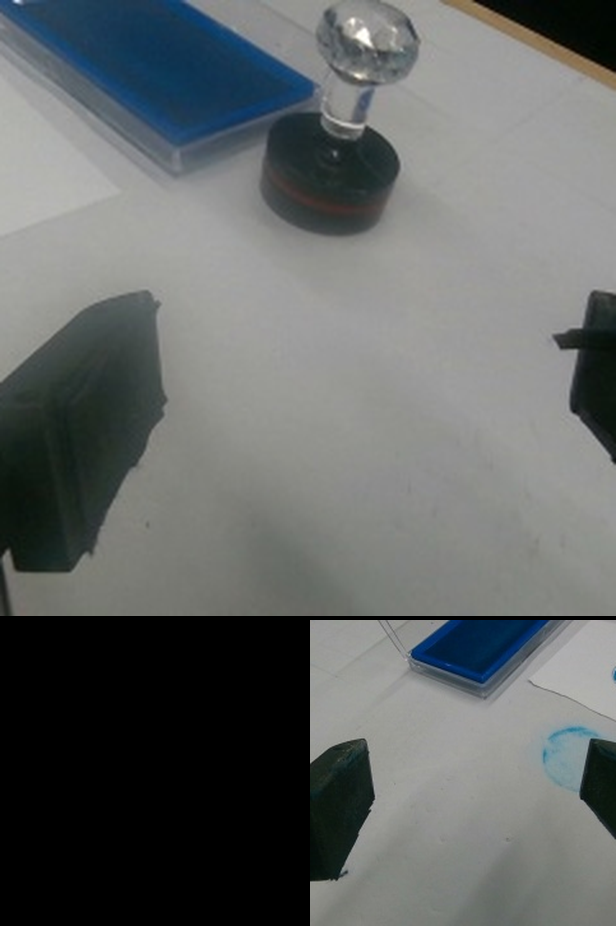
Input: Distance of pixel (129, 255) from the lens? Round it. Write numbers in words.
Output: Seven inches
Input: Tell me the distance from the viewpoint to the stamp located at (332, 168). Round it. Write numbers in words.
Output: Eight inches
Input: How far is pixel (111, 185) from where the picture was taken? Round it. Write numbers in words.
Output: Eight inches
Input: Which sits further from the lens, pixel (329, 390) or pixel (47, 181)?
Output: Pixel (47, 181)
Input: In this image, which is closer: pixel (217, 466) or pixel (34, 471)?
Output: Pixel (34, 471)
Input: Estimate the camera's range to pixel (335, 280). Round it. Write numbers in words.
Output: Eight inches
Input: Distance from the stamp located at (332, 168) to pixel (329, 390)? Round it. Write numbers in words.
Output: Three inches
